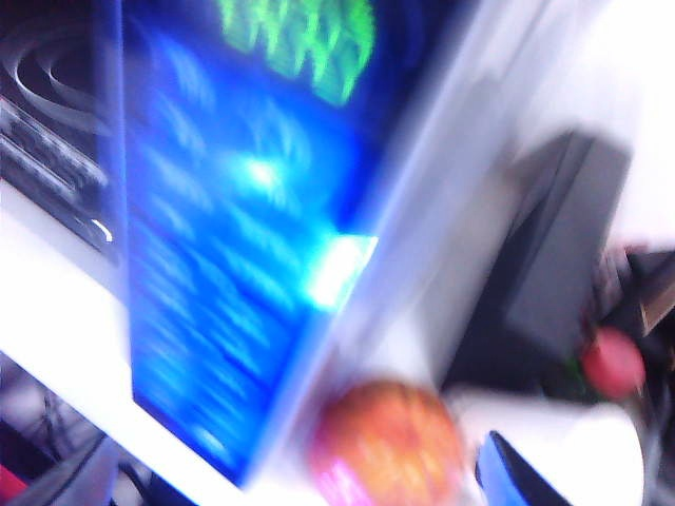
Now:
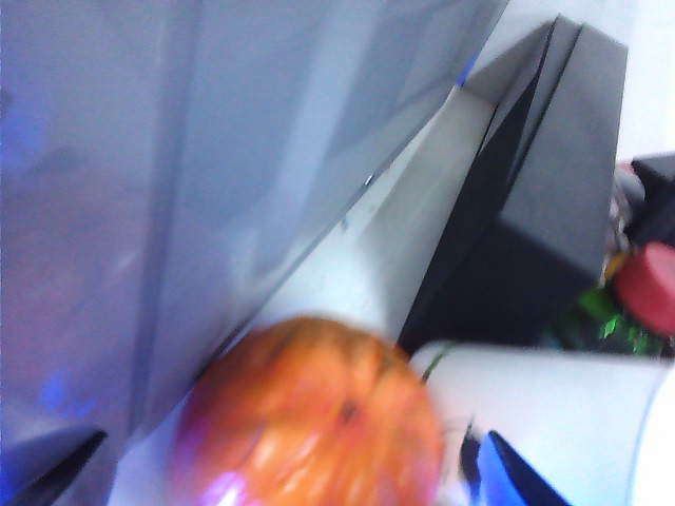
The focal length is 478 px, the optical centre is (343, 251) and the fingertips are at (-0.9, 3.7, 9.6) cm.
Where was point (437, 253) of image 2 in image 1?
[470, 325]
